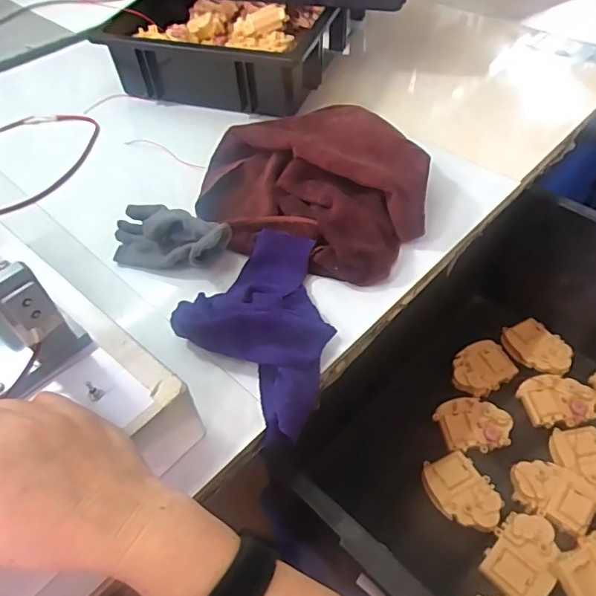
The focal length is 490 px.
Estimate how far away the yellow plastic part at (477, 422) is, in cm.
65.6
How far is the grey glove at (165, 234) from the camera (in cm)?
48.3
